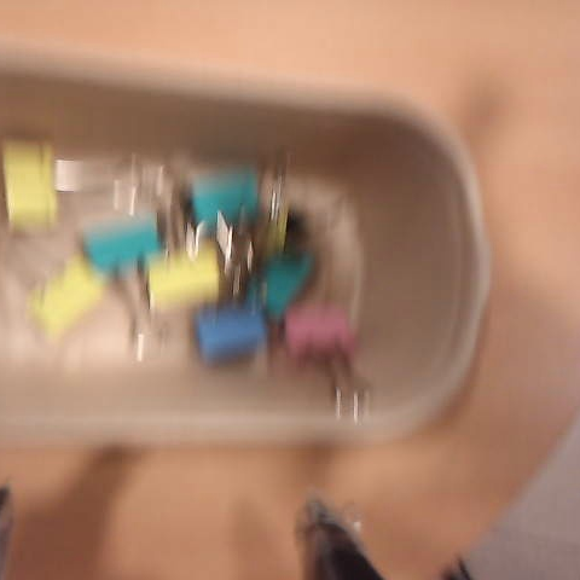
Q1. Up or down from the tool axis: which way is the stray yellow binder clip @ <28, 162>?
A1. up

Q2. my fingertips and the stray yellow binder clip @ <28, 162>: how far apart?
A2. about 131 millimeters

